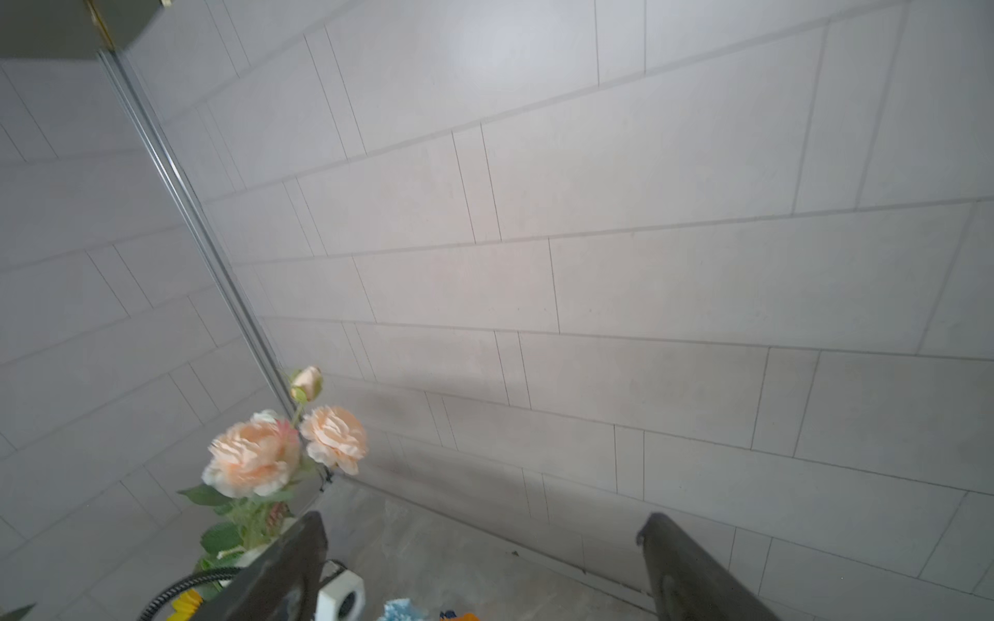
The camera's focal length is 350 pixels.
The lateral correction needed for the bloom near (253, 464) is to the left.
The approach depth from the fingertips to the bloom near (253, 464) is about 16.8 cm.
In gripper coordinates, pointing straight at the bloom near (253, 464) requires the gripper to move down.
